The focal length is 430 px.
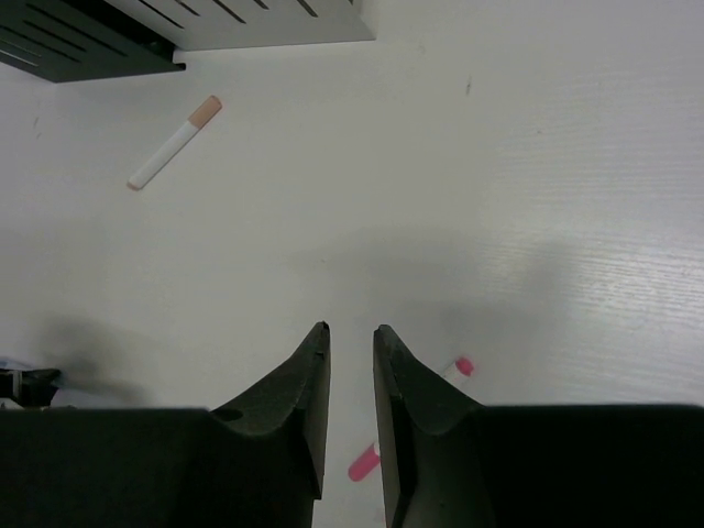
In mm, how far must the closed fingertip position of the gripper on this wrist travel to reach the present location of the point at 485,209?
174

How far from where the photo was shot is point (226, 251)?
1.212 feet

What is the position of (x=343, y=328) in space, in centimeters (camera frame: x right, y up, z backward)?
(-1.2, -4.4, -32.5)

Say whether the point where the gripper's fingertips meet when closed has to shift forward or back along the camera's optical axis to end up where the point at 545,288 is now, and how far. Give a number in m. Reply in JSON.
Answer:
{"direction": "forward", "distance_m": 0.123}

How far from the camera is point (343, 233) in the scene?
32.6 centimetres

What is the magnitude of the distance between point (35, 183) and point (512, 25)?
503mm

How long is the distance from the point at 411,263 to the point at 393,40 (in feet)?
0.538

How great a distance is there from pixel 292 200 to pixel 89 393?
11.72 inches

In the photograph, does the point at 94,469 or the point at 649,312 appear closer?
the point at 94,469

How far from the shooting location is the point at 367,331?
317 millimetres

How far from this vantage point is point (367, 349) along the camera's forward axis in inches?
12.46

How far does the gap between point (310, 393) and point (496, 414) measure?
5.9 cm

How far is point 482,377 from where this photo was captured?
28.5 centimetres

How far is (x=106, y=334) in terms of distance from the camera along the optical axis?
0.426 meters

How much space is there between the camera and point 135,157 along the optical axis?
16.29 inches

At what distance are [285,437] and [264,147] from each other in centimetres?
33.9

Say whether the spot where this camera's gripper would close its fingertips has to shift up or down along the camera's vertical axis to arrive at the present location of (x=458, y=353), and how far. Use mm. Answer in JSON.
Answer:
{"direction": "down", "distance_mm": 35}

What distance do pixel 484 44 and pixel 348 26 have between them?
0.096m

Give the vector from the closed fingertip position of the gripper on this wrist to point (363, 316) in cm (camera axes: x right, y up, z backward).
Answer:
(0.5, -1.3, -17.0)

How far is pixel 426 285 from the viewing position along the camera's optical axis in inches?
11.85

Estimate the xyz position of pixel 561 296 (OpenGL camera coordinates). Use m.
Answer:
(0.125, -0.017, -0.268)

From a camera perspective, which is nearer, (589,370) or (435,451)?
(435,451)

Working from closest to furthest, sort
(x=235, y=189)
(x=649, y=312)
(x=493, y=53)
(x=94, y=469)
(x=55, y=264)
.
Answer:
(x=94, y=469)
(x=649, y=312)
(x=493, y=53)
(x=235, y=189)
(x=55, y=264)

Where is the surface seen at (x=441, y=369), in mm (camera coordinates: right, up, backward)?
(56, -68, -296)

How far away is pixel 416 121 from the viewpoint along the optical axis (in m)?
0.306

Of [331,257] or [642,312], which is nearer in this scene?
[642,312]

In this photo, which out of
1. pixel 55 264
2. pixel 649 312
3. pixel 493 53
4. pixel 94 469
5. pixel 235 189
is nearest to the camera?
pixel 94 469
